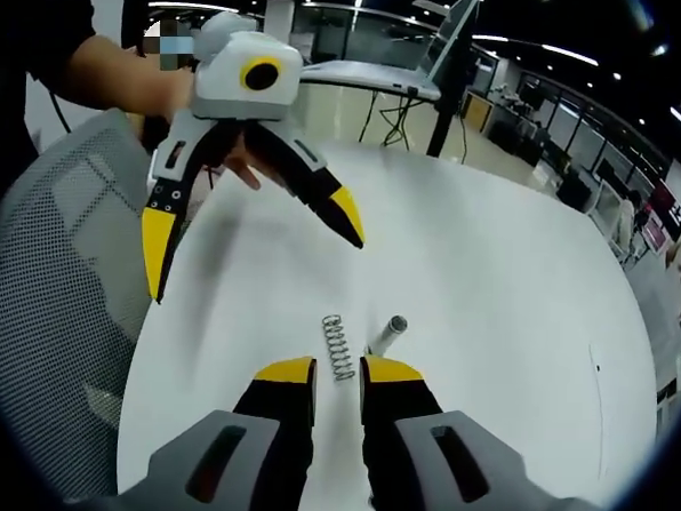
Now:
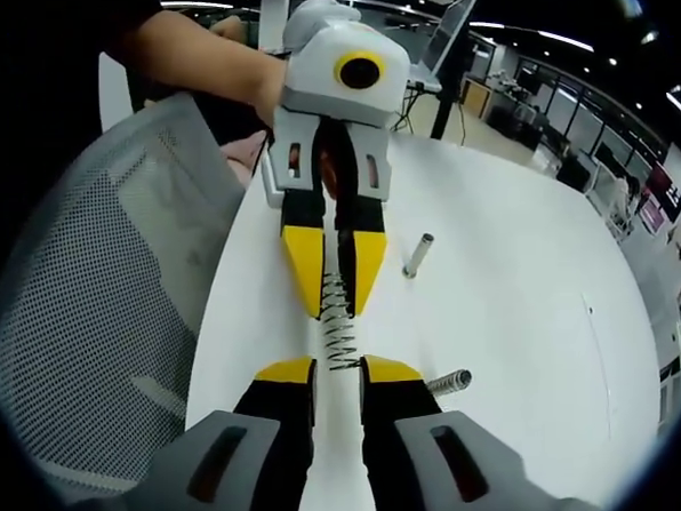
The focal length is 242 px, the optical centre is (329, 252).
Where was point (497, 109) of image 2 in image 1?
[499, 123]
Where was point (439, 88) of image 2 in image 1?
[437, 95]
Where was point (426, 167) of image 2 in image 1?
[418, 190]
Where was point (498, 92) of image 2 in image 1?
[500, 106]
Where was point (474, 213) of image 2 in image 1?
[473, 251]
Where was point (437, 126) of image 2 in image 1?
[435, 140]
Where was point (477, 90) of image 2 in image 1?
[478, 104]
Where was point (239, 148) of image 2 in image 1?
hidden
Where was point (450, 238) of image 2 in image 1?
[439, 290]
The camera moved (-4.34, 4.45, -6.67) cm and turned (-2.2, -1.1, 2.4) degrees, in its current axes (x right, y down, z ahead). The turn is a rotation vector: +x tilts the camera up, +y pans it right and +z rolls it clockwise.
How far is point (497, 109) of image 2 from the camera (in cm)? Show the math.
Match in image 1: (499, 123)
Lens distortion: too large to triangulate
Depth by eye ≈ 324.4 cm
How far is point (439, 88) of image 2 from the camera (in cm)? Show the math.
Match in image 1: (437, 95)
Lens distortion: too large to triangulate
Depth by eye ≈ 34.8 cm
